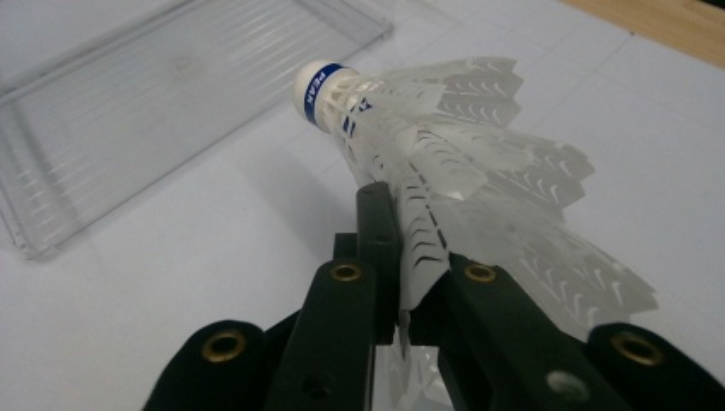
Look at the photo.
Input: Report the depth value at pixel 91,131.
Output: About 8.9 in.
Input: pixel 635,327 further than 6 in from cam
Output: Nope
Input: Of pixel 448,312 and pixel 707,355, which sits deeper in the scene?
Output: Pixel 707,355 lies farther out.
Input: camera to pixel 89,252 distance pls
Output: The camera is 7.2 in from pixel 89,252.
Input: Of pixel 611,271 and pixel 159,107, which sits deeper in the scene?
Output: Probably pixel 159,107.
Input: Not the pixel distance, the real one: how far is pixel 159,107 from pixel 448,312?
Output: Looks like 9.0 in.
